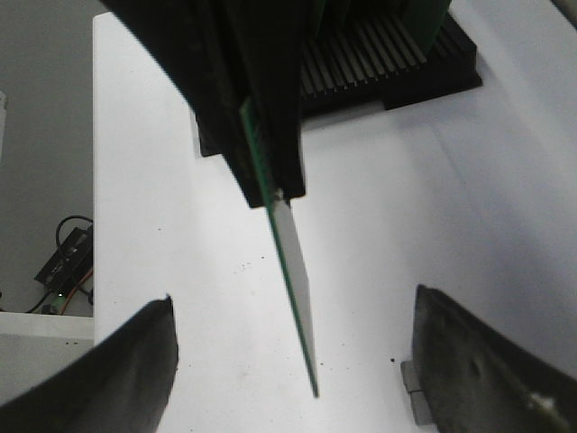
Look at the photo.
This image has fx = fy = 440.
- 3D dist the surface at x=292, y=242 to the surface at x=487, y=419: 72 millimetres
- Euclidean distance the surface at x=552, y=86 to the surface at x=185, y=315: 363 millimetres
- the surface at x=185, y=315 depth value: 338 millimetres
